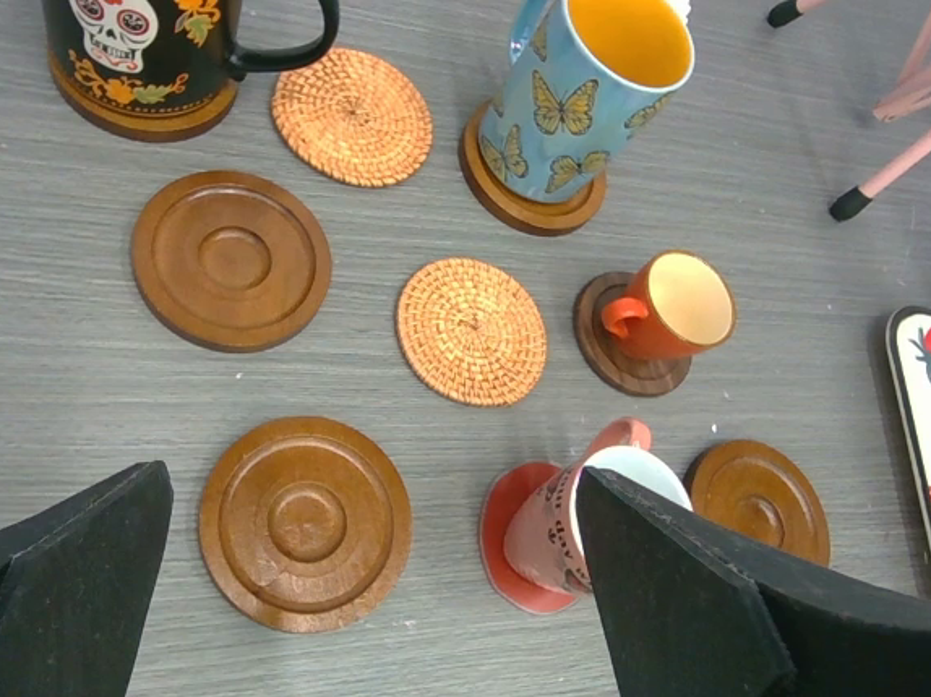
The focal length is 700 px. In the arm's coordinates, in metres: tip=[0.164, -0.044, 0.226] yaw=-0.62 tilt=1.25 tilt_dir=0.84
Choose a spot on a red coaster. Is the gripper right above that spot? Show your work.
Red coaster: at (539, 603)
Where the gripper would land: (245, 577)
Offset right in the image ≈ 0.163 m
Offset up in the image ≈ -0.009 m
Image right, in the arm's axes = (cos(yaw), sin(yaw)) = (cos(-0.62), sin(-0.62)) = (0.814, -0.581)
Image up, in the arm's axes = (-sin(yaw), cos(yaw)) = (0.581, 0.814)
Move = offset right × image right + offset up × image up = 0.163 × (0.814, -0.581) + (-0.009) × (0.581, 0.814) = (0.127, -0.102) m
Goal = tip + move = (0.164, -0.044) + (0.127, -0.102) = (0.291, -0.146) m
Length of the move = √(0.127² + (-0.102)²) = 0.163 m
Lined up (within 0.02 m)? 0.163 ≥ 0.02, so no
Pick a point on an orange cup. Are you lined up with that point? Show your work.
Orange cup: at (673, 316)
Where the gripper would land: (245, 577)
Offset right in the image ≈ 0.230 m
Offset up in the image ≈ 0.147 m
Image right, in the arm's axes = (cos(yaw), sin(yaw)) = (cos(-0.62), sin(-0.62)) = (0.814, -0.581)
Image up, in the arm's axes = (-sin(yaw), cos(yaw)) = (0.581, 0.814)
Move = offset right × image right + offset up × image up = 0.230 × (0.814, -0.581) + 0.147 × (0.581, 0.814) = (0.273, -0.014) m
Goal = tip + move = (0.164, -0.044) + (0.273, -0.014) = (0.437, -0.058) m
Length of the move = √(0.273² + (-0.014)²) = 0.273 m
Lined up (within 0.02 m)? 0.273 ≥ 0.02, so no
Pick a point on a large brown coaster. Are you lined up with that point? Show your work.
Large brown coaster: at (755, 495)
Where the gripper would land: (245, 577)
Offset right in the image ≈ 0.321 m
Offset up in the image ≈ 0.060 m
Image right, in the arm's axes = (cos(yaw), sin(yaw)) = (cos(-0.62), sin(-0.62)) = (0.814, -0.581)
Image up, in the arm's axes = (-sin(yaw), cos(yaw)) = (0.581, 0.814)
Move = offset right × image right + offset up × image up = 0.321 × (0.814, -0.581) + 0.060 × (0.581, 0.814) = (0.296, -0.138) m
Goal = tip + move = (0.164, -0.044) + (0.296, -0.138) = (0.460, -0.182) m
Length of the move = √(0.296² + (-0.138)²) = 0.327 m
Lined up (within 0.02 m)? 0.327 ≥ 0.02, so no
